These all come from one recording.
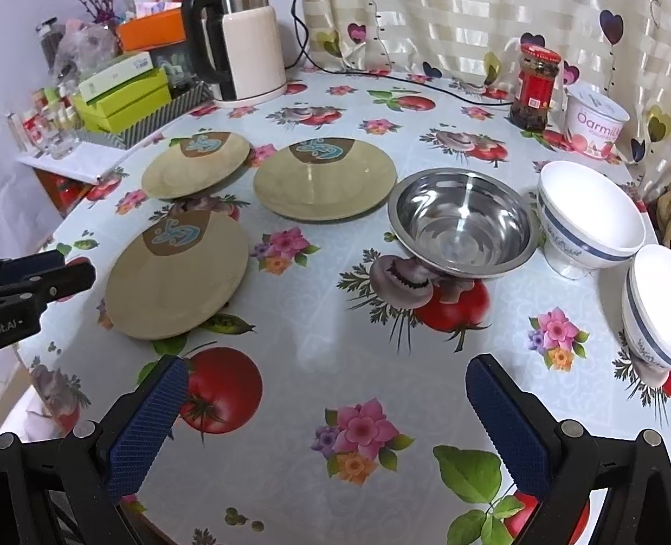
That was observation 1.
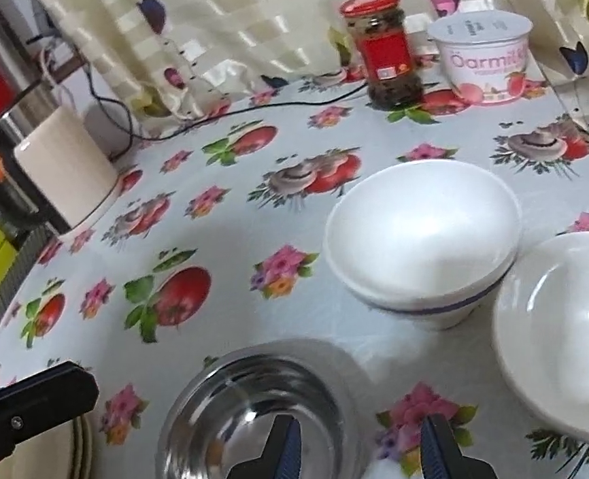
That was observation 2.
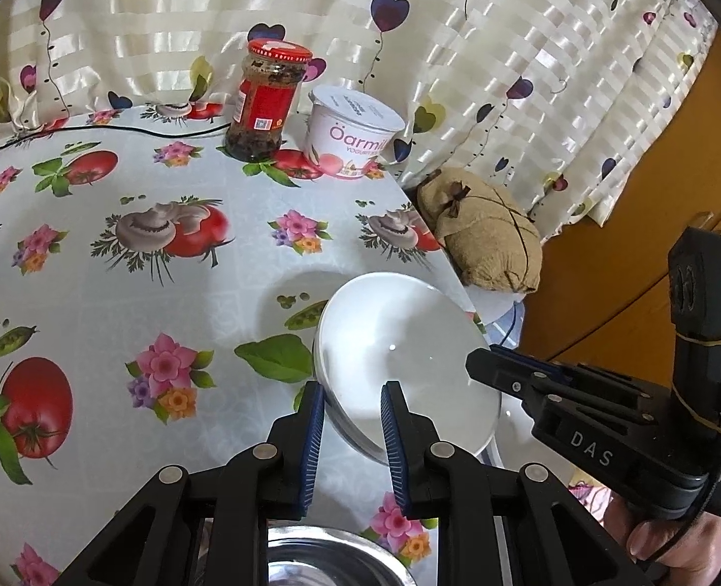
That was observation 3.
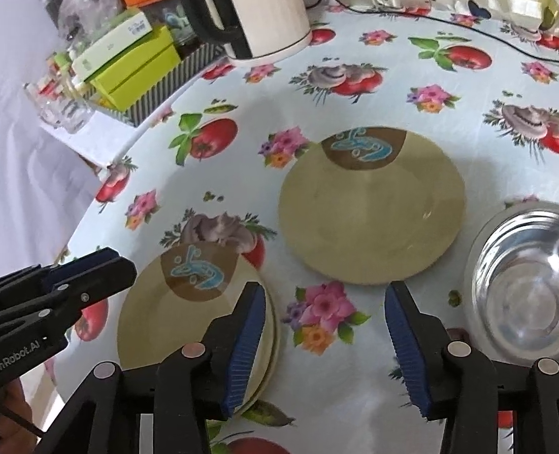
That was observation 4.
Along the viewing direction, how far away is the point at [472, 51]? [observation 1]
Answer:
It's roughly 19.0 in from the lens.
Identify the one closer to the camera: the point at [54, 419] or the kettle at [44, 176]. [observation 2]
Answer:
Going with the point at [54, 419].
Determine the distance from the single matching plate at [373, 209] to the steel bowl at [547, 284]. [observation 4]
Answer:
Somewhere around 6.0 in.
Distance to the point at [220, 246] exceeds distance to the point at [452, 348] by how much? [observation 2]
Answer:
6.6 in behind.
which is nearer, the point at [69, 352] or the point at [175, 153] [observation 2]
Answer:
It looks like the point at [69, 352] is nearer.
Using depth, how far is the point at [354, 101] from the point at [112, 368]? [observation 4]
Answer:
Approximately 13.0 in.
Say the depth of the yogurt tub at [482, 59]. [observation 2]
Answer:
I'd say 14.4 in.
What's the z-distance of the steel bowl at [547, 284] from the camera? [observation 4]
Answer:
Around 6.4 in.
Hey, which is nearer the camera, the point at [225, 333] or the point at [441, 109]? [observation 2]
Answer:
The point at [225, 333] is nearer the lens.
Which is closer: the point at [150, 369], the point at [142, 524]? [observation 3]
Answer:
The point at [142, 524] is the nearer one.
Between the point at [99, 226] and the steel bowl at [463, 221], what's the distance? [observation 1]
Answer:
They're about 16.8 in apart.
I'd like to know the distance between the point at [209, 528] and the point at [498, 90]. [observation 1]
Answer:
Around 29.3 in.
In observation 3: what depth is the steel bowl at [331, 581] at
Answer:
Somewhere near 4.8 in.
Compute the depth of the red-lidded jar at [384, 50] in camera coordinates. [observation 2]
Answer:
Maybe 16.2 in.
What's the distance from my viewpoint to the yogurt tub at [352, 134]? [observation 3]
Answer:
Roughly 12.0 in.
